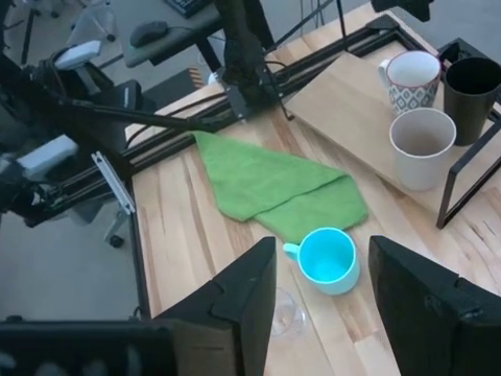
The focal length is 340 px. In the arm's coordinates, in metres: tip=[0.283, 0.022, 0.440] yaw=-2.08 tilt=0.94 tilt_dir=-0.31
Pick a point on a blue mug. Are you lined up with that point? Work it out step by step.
Blue mug: pixel (325, 254)
Where the gripper would land if lowered straight down: (379, 362)
Gap right in the image ≈ -0.064 m
Gap up in the image ≈ 0.156 m
Image right, in the arm's axes = (cos(yaw), sin(yaw)) = (cos(-2.08), sin(-2.08)) = (-0.487, -0.873)
Image up, in the arm's axes = (-sin(yaw), cos(yaw)) = (0.873, -0.487)
Move = gap right · image right + gap up · image up = -0.064 · (-0.487, -0.873) + 0.156 · (0.873, -0.487) = (0.167, -0.020) m
Goal = tip + move = (0.283, 0.022) + (0.167, -0.020) = (0.450, 0.002) m
Distance to move = √(0.167² + (-0.020)²) = 0.168 m
Lined up (within 0.02 m)? 0.168 ≥ 0.02, so no
